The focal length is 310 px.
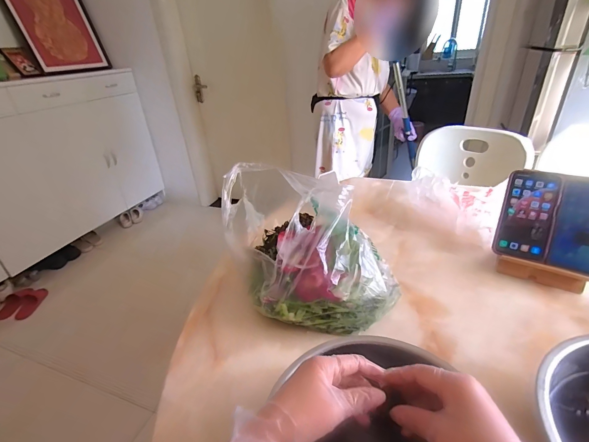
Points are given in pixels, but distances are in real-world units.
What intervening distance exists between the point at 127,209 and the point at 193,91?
3.742 feet

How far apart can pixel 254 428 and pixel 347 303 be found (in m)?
0.24

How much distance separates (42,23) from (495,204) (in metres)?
2.83

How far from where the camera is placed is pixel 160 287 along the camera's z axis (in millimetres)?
2198

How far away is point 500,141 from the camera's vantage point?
1.11 metres

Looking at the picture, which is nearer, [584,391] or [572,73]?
[584,391]

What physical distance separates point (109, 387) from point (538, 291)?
2126mm

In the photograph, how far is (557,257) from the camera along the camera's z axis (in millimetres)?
525

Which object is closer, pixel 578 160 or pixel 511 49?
pixel 578 160

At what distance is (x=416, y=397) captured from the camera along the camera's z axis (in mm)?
295

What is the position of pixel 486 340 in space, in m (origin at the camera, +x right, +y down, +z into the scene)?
(0.281, 0.174, 0.447)

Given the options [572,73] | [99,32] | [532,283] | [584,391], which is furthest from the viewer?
[99,32]

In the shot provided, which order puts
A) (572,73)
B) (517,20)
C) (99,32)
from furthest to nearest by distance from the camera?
(99,32)
(517,20)
(572,73)

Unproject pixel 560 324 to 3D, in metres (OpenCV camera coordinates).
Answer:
(0.400, 0.155, 0.459)

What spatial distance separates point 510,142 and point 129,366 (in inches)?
90.82

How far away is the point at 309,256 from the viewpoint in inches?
18.41

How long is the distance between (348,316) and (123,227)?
2508 millimetres

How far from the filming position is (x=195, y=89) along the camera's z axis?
2.46 meters

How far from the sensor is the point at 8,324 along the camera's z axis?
174.3cm

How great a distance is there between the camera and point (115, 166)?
93.64 inches

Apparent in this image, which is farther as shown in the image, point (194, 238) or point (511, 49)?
point (194, 238)

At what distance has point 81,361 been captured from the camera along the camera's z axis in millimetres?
1834

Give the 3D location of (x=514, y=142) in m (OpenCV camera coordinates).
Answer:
(0.777, -0.278, 1.080)
